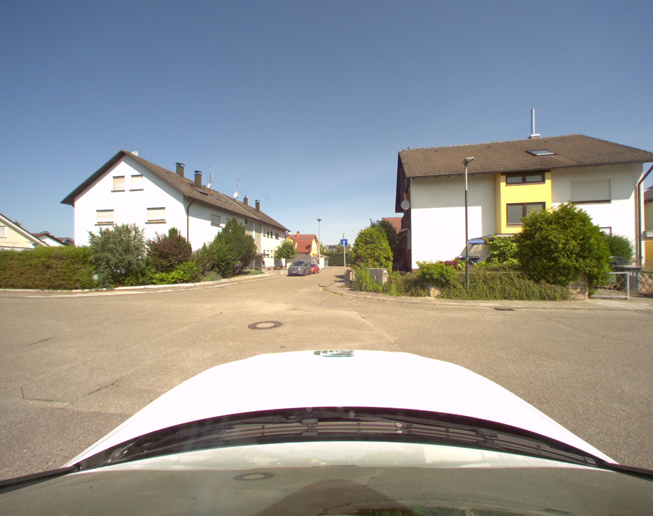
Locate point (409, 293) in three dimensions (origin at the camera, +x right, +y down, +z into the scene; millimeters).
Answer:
(3415, 1438, 10113)

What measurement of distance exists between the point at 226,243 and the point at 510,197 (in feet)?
68.3

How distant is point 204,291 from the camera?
13.6 m

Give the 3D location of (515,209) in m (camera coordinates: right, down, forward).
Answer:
(11.42, -2.86, 14.72)

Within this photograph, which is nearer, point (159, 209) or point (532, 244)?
point (532, 244)

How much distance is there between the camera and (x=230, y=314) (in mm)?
7244

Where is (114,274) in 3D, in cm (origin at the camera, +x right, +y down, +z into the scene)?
(-1163, 90, 1380)

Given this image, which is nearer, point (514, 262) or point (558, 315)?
point (558, 315)

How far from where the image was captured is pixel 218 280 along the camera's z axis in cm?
1862

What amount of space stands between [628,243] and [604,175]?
428cm

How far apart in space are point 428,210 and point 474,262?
15.9 feet

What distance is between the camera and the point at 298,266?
28920 mm

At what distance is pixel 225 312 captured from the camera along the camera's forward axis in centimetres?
759

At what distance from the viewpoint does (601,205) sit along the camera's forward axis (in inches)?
563

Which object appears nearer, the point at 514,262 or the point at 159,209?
the point at 514,262

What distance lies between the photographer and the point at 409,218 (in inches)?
668

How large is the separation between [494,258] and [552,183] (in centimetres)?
682

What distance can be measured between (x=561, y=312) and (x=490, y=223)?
10166 mm

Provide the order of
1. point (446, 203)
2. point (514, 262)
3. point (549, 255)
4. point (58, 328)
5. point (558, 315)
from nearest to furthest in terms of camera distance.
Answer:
point (58, 328) → point (558, 315) → point (549, 255) → point (514, 262) → point (446, 203)

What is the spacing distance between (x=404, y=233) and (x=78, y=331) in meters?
17.1

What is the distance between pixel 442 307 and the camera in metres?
7.96

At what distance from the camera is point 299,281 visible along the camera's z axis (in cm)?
2012

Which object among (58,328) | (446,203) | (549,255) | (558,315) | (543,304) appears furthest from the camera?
(446,203)
